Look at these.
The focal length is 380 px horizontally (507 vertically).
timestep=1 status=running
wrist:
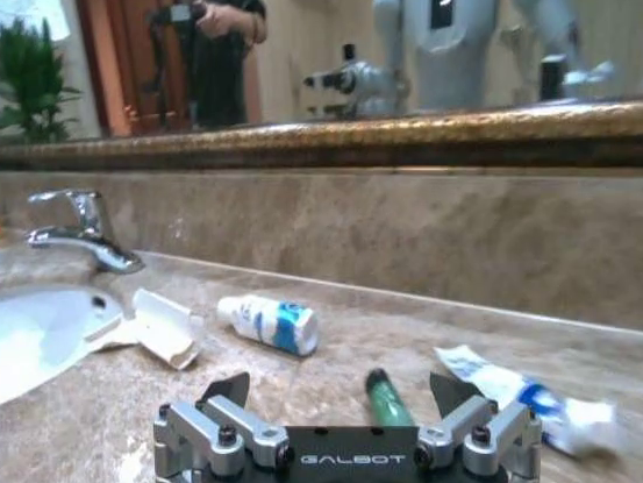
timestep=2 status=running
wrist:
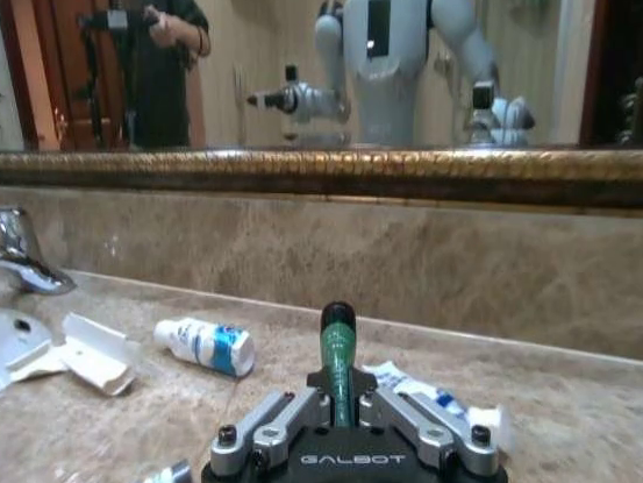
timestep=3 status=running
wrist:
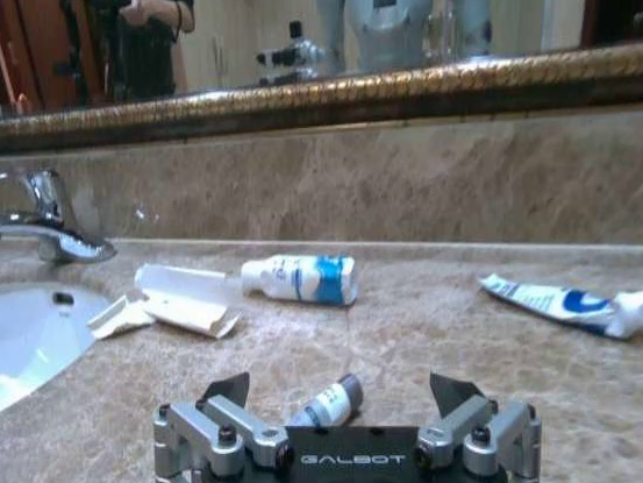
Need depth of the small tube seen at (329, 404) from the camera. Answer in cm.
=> About 27.3cm.
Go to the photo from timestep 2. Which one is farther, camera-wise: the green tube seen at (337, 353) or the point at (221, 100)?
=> The point at (221, 100) is further.
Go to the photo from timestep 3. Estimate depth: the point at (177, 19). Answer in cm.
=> It's roughly 150.6cm from the lens.
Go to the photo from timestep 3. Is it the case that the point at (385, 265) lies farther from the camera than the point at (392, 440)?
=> yes
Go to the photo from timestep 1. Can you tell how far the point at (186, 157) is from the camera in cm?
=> Its depth is about 68.4cm.
